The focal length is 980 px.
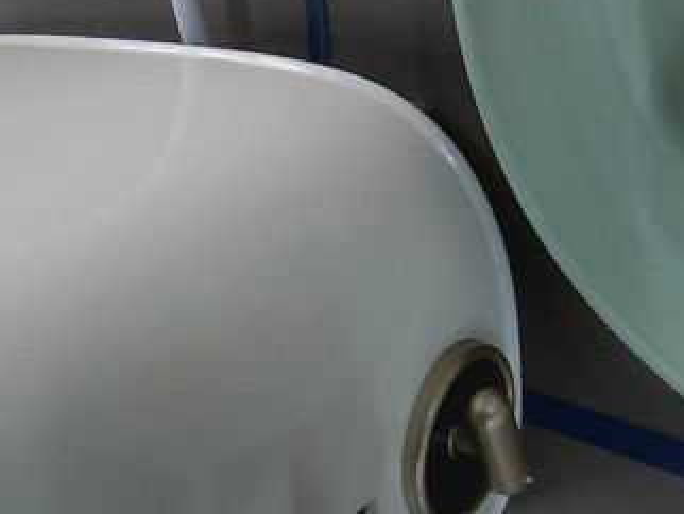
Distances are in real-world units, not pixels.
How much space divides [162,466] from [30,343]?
0.027 m

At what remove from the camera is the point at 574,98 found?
19.0 cm

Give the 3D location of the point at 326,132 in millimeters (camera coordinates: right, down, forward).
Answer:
(-3, -25, 201)

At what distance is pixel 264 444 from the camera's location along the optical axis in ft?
0.528

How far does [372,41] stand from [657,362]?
9.8 cm

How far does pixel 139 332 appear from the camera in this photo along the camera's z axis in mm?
151

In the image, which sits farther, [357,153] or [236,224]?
[357,153]

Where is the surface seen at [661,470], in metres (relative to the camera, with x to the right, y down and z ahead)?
(0.074, 0.050, 0.230)

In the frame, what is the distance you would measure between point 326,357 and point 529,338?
8.0 centimetres

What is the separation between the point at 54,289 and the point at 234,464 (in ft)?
0.130

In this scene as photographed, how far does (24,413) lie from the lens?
0.452ft

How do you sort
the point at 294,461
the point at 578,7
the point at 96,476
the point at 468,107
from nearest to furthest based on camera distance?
the point at 96,476 < the point at 294,461 < the point at 578,7 < the point at 468,107

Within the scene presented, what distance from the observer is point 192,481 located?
0.150 meters

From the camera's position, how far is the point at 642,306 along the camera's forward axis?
191 mm

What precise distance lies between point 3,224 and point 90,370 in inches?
1.44

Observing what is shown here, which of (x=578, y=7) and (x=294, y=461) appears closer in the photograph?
(x=294, y=461)

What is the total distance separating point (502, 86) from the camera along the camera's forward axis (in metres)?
0.188

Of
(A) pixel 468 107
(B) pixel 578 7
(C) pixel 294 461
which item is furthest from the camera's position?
(A) pixel 468 107

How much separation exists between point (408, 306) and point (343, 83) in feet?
0.184

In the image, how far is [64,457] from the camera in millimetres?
138

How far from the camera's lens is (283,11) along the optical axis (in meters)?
0.243

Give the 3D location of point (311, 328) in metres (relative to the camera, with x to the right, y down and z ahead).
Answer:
(-0.005, 0.012, 0.171)
